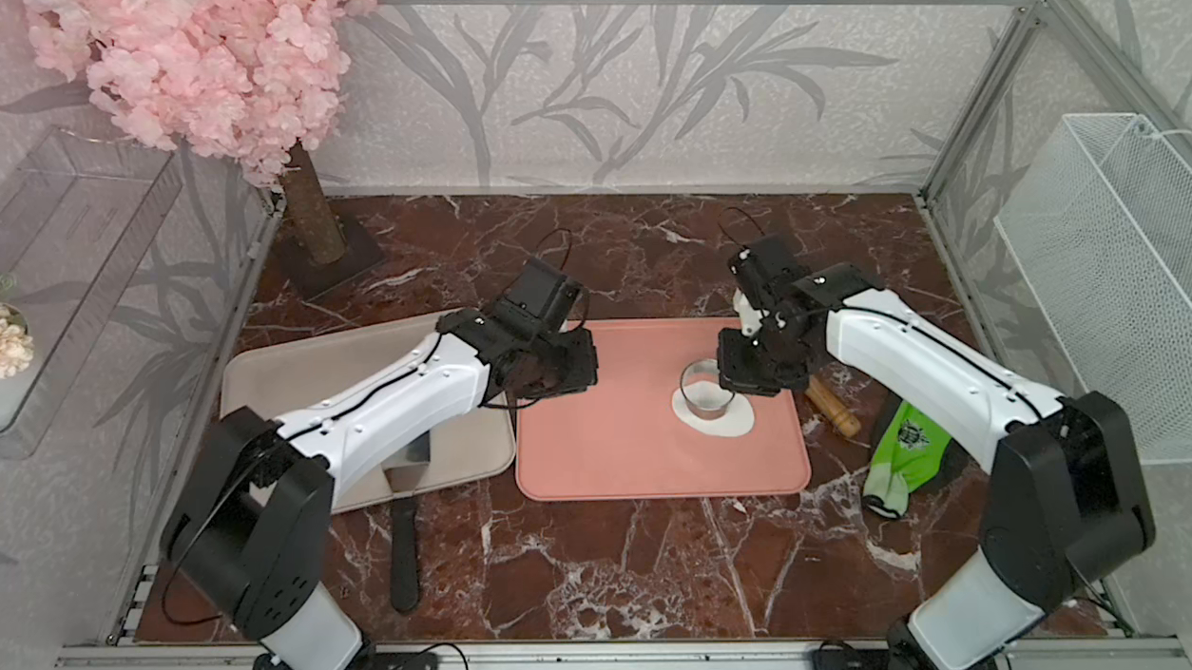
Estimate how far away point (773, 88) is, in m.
1.120
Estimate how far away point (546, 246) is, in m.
1.160
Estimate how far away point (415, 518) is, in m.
0.867
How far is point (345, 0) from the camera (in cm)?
90.7
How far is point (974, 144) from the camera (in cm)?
115.1
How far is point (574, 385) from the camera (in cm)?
77.1
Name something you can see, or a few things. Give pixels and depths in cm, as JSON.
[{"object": "pink cherry blossom tree", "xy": [209, 2], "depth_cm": 70.0}]
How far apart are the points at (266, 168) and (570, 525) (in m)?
0.601
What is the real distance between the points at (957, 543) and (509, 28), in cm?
90.4
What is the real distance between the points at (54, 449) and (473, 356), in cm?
53.6
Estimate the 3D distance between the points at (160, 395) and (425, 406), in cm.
62.6
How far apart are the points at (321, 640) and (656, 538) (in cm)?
41.6
